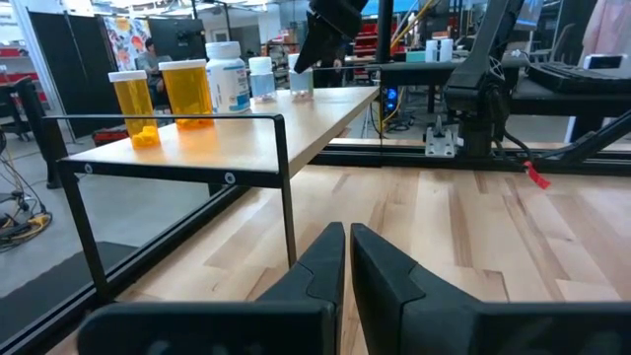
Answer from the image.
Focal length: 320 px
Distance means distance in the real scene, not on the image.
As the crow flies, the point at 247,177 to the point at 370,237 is 12.6 centimeters.
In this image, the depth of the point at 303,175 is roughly 58.5 centimeters.
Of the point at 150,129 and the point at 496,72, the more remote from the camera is the point at 496,72.
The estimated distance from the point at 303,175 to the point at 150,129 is 33.4 centimeters.
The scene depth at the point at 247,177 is 20.1 centimeters.
